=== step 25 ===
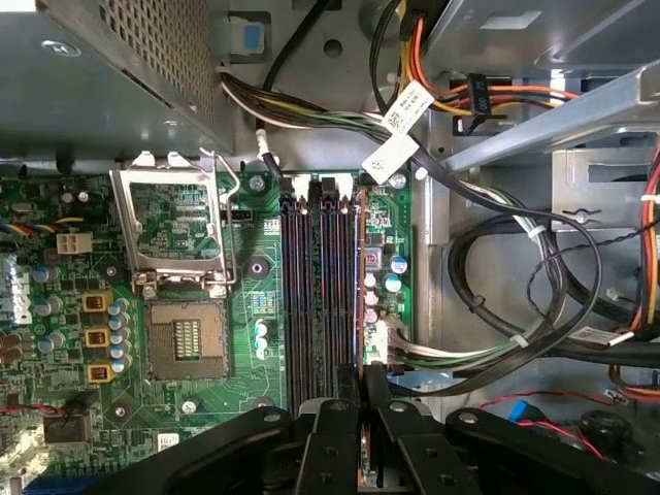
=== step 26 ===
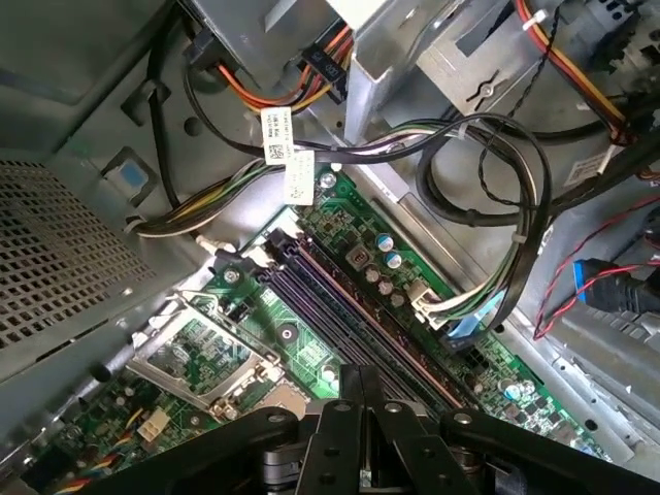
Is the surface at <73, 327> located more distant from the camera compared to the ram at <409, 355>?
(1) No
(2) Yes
1
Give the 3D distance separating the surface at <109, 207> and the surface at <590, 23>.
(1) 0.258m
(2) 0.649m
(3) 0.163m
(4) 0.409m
1
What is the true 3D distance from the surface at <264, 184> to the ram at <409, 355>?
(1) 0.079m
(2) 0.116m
2
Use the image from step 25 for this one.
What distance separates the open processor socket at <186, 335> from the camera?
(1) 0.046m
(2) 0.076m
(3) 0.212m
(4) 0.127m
3
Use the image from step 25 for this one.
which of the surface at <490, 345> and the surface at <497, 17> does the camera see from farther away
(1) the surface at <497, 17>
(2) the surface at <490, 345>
2
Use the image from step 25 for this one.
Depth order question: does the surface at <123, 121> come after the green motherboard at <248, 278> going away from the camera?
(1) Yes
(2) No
2
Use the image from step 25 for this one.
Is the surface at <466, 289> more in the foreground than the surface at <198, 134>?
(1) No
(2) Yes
1
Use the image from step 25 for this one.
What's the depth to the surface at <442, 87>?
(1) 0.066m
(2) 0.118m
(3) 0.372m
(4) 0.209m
4
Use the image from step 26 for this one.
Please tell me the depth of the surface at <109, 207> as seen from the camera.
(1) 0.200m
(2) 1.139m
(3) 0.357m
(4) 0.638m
1
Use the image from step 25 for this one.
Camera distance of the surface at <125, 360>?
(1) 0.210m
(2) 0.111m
1
